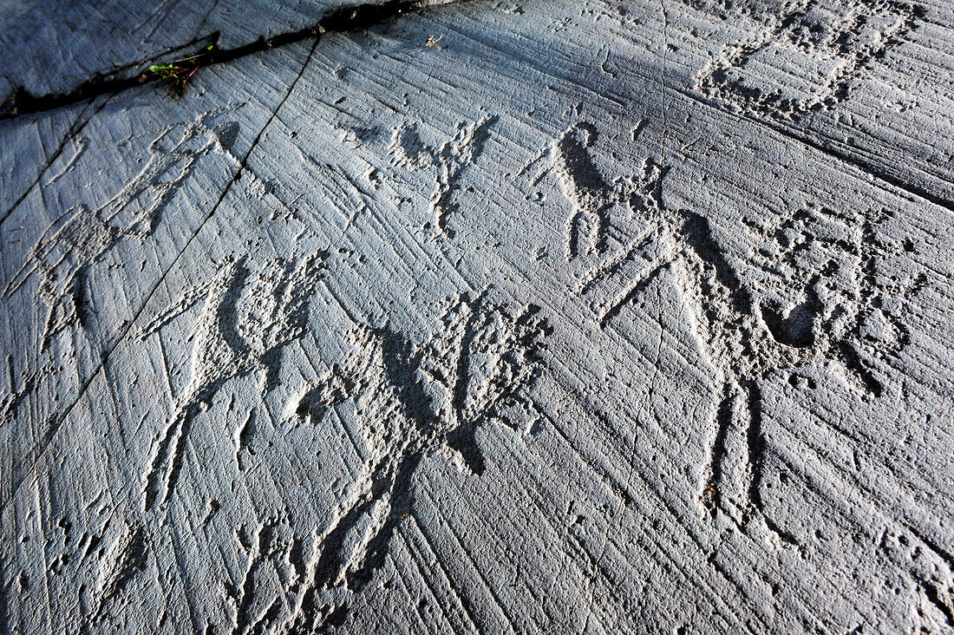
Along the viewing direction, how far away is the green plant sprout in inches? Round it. 31
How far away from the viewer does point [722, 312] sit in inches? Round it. 19
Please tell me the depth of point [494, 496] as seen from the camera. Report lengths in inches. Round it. 18
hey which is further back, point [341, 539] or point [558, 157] point [558, 157]
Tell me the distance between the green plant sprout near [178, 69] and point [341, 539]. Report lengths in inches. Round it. 23
